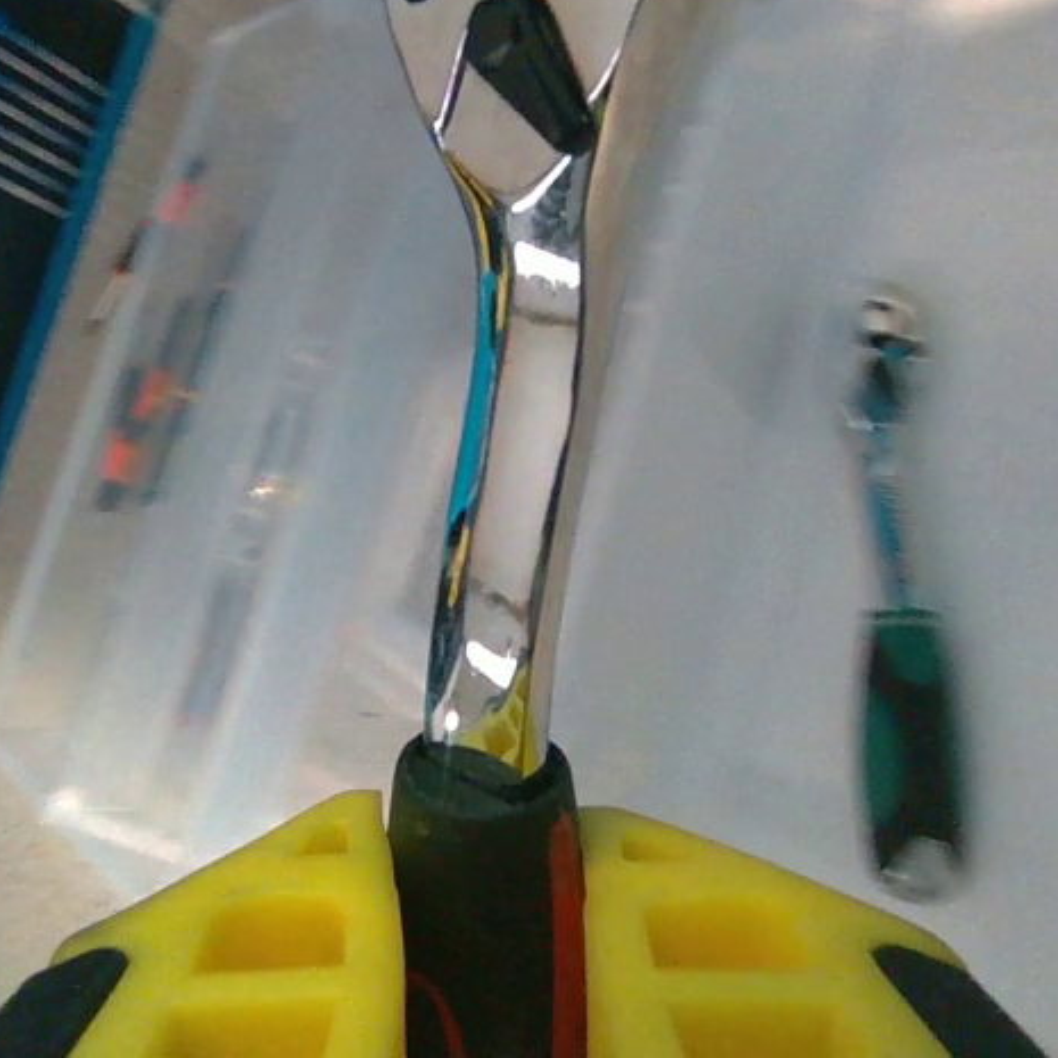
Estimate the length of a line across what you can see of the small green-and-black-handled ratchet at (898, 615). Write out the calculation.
Actual span ≈ 15.4 cm
Edges: (873, 297), (921, 900)
Span in the image = √((921 − 873)² + (900 − 297)²) = 605 px
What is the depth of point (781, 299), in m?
0.270
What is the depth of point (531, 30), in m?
0.065
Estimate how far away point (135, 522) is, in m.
0.503
